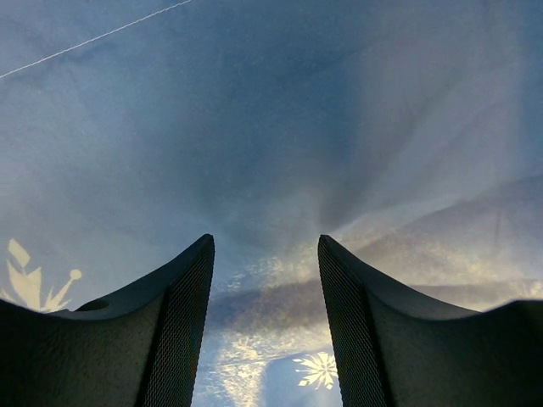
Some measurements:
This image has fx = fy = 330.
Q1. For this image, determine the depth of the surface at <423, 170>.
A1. The surface at <423, 170> sits about 5.5 inches away.

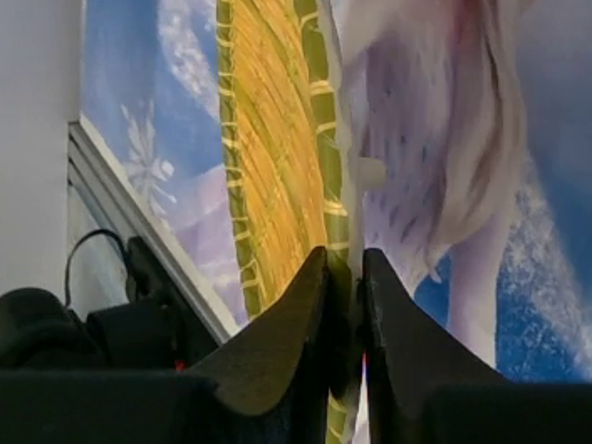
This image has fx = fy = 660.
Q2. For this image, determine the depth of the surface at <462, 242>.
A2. The surface at <462, 242> sits about 10.4 inches away.

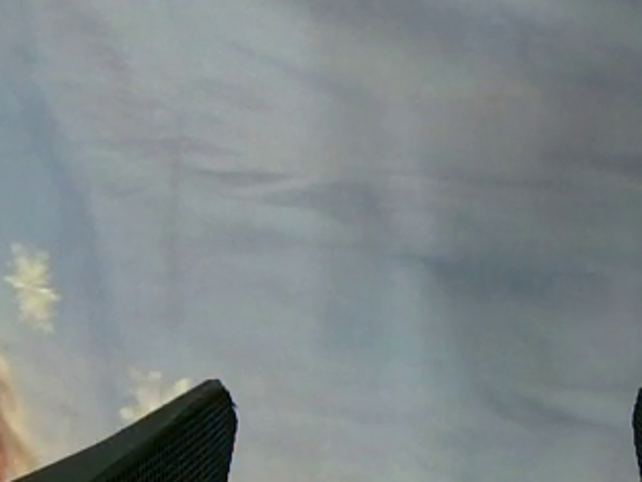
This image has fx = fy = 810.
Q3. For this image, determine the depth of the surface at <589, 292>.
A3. The surface at <589, 292> sits about 7.0 inches away.

